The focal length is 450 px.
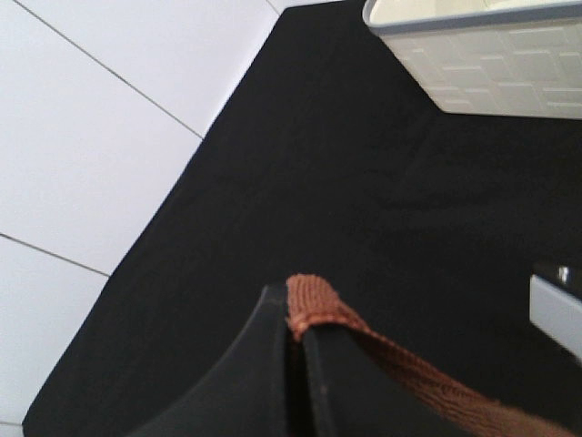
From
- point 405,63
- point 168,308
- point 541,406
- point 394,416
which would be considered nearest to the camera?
point 394,416

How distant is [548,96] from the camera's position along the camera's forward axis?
21.38 inches

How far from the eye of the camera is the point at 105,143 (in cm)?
98.3

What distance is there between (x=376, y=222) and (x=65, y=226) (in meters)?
0.687

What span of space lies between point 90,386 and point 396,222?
73.0 cm

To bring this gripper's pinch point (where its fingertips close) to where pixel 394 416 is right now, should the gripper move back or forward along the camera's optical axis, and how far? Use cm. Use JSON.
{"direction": "back", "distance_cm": 5.8}

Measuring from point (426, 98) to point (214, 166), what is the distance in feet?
1.680

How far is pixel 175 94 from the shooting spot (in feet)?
3.443

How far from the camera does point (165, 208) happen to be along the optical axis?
1.095 metres

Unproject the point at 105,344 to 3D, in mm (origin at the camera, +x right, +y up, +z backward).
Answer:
(-396, -315, -978)

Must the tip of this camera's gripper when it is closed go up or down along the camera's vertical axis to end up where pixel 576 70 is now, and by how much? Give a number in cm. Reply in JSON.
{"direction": "up", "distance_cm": 16.8}

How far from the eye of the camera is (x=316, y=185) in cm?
79.9

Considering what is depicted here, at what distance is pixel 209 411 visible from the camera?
6.4 cm

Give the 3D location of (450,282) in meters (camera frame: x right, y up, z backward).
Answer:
(0.203, -0.106, -0.568)

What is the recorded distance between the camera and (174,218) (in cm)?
104.6

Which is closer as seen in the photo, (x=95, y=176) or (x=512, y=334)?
(x=512, y=334)

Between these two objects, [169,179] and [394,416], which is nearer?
[394,416]

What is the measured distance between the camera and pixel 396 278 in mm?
616

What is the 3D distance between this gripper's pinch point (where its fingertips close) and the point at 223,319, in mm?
702

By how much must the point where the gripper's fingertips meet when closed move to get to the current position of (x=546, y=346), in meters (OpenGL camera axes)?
(0.269, -0.122, -0.351)

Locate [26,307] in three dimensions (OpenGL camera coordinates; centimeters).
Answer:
(-56.4, -23.3, -97.4)

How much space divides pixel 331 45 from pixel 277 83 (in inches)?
5.85

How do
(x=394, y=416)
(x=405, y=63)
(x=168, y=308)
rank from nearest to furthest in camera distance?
(x=394, y=416) → (x=405, y=63) → (x=168, y=308)

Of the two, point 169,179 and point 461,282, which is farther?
point 169,179

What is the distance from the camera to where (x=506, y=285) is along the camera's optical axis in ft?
1.721

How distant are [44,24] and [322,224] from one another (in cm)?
64.5

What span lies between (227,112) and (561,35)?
31.48 inches
